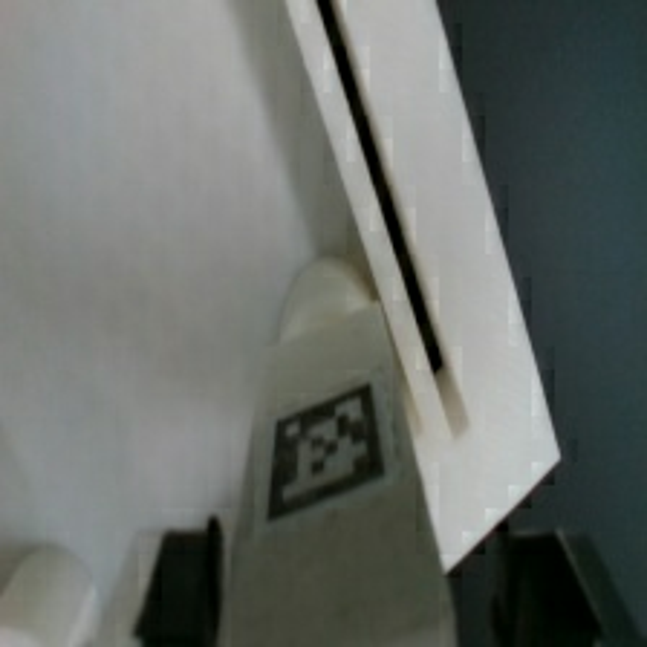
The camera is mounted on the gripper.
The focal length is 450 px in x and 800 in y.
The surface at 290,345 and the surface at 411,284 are 4.3 centimetres apart.
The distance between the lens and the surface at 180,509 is 15.9 centimetres.
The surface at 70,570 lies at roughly 15.7 centimetres from the camera.
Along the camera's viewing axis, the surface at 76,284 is 14.7 centimetres out.
